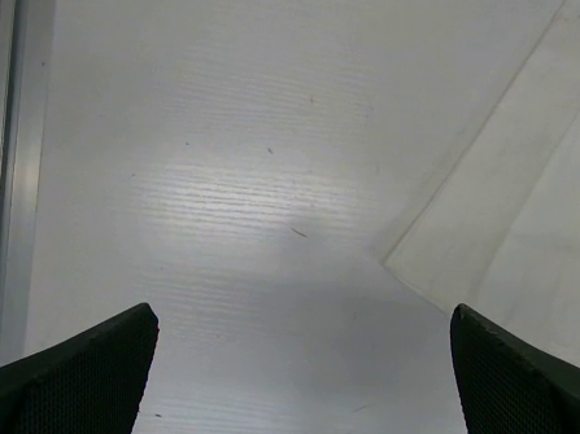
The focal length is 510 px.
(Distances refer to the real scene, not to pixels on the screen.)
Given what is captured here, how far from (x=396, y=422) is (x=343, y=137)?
198mm

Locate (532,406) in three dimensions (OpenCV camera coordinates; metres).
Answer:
(0.043, 0.033, 0.085)

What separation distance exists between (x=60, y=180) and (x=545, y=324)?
343 mm

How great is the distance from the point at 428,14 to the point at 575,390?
0.32 m

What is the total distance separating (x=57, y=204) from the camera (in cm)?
34.9

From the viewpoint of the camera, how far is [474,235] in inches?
13.38

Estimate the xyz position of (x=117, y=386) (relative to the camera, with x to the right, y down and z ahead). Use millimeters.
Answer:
(-41, 40, 119)

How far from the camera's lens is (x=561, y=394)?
0.08 metres

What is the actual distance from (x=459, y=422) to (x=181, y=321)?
0.20m

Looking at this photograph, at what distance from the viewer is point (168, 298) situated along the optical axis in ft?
1.13

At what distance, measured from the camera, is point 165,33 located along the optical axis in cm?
35.0

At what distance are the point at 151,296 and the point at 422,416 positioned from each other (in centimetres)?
20.3

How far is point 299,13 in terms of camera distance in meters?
0.35

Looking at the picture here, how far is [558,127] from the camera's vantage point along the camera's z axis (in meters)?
0.34

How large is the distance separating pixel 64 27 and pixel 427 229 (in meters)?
0.28

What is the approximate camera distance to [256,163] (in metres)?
0.35

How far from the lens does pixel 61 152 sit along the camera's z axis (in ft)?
1.15

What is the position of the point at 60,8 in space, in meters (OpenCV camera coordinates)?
(-0.151, -0.137, 0.353)
